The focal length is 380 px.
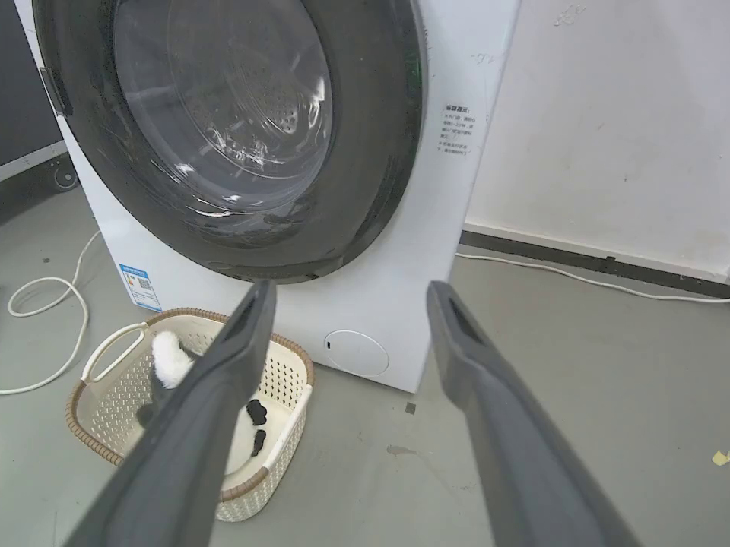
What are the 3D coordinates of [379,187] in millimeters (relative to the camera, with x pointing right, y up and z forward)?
(15, 87, 377)

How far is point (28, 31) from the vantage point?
434 millimetres

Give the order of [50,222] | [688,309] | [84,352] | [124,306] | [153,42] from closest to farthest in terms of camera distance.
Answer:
[153,42], [84,352], [124,306], [688,309], [50,222]

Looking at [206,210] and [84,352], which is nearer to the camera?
[206,210]

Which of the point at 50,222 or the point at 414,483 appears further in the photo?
the point at 50,222

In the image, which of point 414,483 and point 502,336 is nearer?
point 414,483

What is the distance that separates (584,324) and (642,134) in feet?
1.358

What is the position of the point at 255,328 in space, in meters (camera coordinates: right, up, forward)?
(-0.027, -0.013, 0.090)

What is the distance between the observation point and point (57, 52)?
41.6cm

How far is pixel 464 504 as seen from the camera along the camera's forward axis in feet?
1.785

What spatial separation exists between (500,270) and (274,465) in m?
0.762

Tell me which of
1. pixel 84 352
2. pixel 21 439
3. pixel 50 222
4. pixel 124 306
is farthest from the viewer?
pixel 50 222

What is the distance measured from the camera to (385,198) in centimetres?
38.0

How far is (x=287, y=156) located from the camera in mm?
481

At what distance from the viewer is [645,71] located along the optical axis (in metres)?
0.720

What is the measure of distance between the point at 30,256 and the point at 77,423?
746 mm

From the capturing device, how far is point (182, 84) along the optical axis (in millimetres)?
473

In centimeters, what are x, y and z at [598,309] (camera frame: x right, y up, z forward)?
(53.8, -8.3, 88.9)

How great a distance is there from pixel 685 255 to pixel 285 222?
3.157 feet

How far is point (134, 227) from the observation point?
1.968 ft

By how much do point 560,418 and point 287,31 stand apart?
71.0 centimetres

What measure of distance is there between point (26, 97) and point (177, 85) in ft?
2.905

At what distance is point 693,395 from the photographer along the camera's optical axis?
0.709 meters
